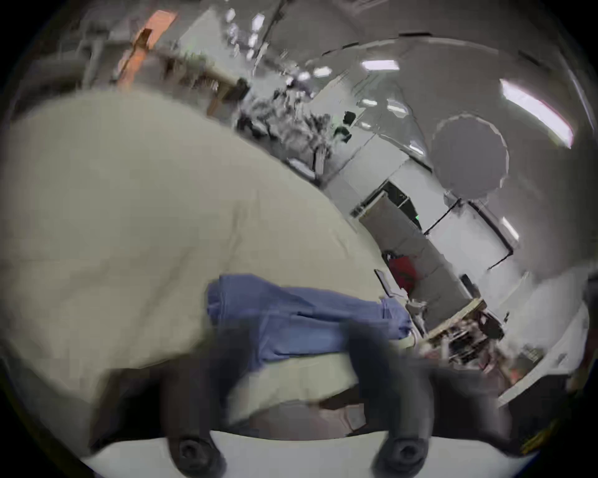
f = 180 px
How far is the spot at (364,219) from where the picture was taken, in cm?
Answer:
Roughly 147.8 cm.
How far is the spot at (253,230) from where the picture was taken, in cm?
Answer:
Roughly 33.9 cm.
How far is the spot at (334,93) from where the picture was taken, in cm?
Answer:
Roughly 441.0 cm.
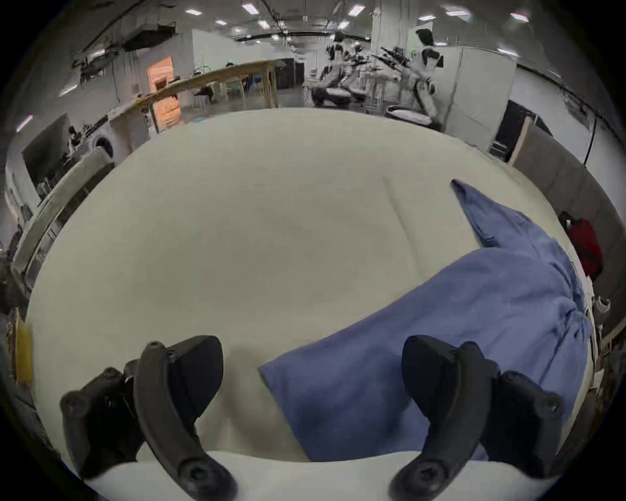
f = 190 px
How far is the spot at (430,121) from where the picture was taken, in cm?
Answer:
Roughly 153.0 cm.
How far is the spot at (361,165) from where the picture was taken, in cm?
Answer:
Roughly 26.2 cm.
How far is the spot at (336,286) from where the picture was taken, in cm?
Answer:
Roughly 13.5 cm.
